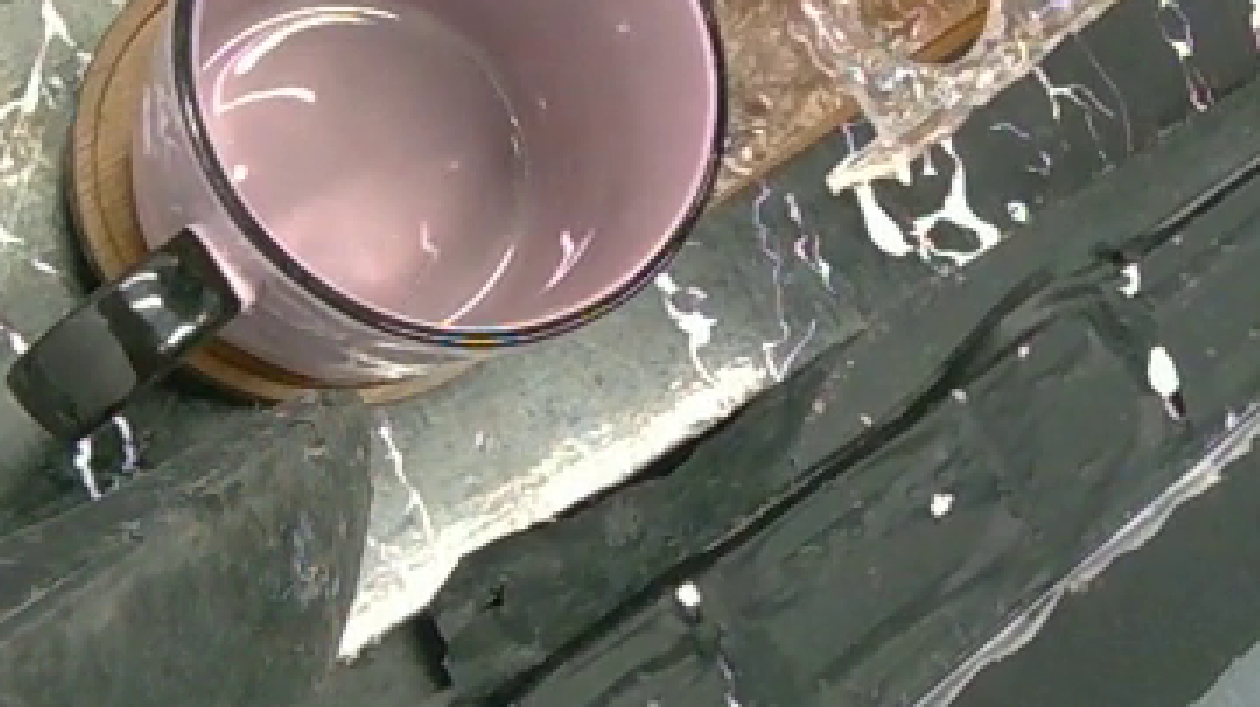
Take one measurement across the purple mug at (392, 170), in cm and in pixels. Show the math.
Actual size ≈ 8.0 cm
Edges: (151, 68), (647, 279)
Size in pixels = sqrt((647 - 151)^2 + (279 - 68)^2) = 539 px
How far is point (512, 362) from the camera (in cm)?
35.2
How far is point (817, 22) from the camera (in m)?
0.282
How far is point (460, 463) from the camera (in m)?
0.343
